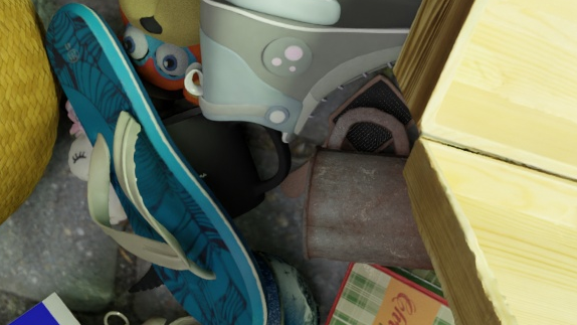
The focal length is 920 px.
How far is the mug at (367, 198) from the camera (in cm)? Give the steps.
Edges: (367, 107), (367, 263)
True span ~ 12.1 cm
Span in pixels = 263 - 107 = 156 px
Depth = focal length * true span / span in pixels = 920 * 12.1 / 156 = 71.4 cm
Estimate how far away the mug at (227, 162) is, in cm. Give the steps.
Edges: (181, 112), (255, 207)
True span ~ 9.8 cm
Span in pixels = sqrt((255 - 181)**2 + (207 - 112)**2) = 120 px
Depth = focal length * true span / span in pixels = 920 * 9.8 / 120 = 75.1 cm
